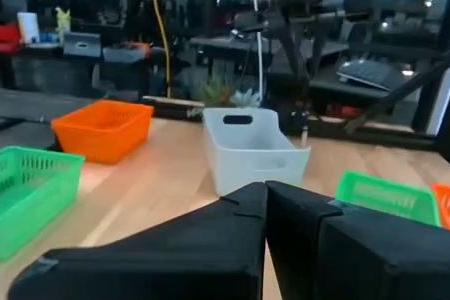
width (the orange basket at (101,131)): 7 inches
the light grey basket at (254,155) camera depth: 17 inches
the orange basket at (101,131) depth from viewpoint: 20 inches
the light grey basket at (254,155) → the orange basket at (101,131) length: 10 inches
